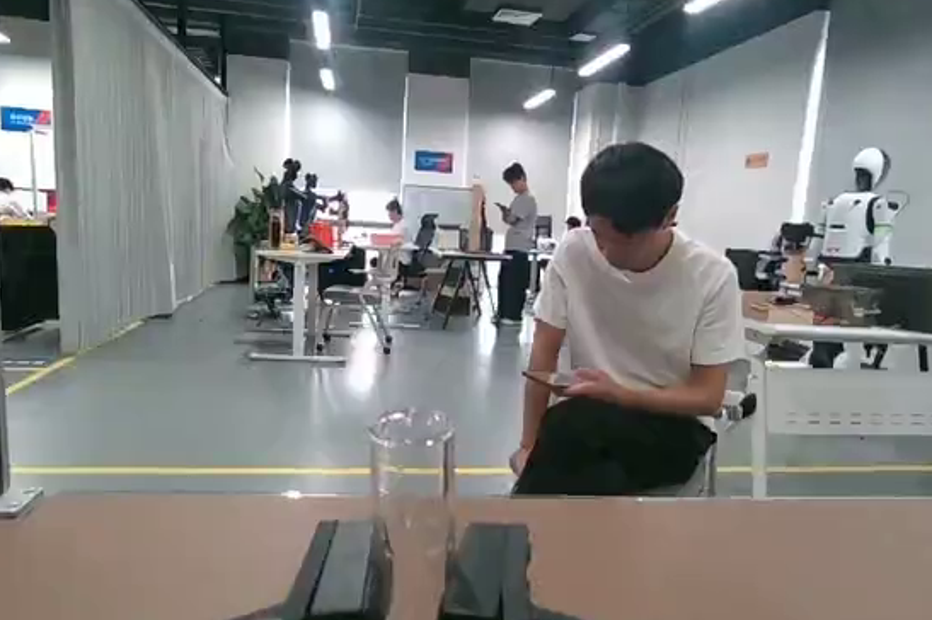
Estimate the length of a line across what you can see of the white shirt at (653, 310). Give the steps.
Physical span ≈ 45.8 cm
Opposite edges: (535, 306), (740, 313)
Span in pixels = √((740 - 535)² + (313 - 306)²) = 205 px
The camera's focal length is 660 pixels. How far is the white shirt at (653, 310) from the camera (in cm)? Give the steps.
Distance = focal length × physical span / span in pixels = 660 × 45.8 / 205 = 147.5 cm
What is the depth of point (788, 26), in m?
5.48
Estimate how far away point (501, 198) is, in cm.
671.9
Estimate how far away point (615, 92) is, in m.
6.58
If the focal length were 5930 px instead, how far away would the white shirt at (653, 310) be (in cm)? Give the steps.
Distance = focal length × physical span / span in pixels = 5930 × 45.8 / 205 = 1324.8 cm
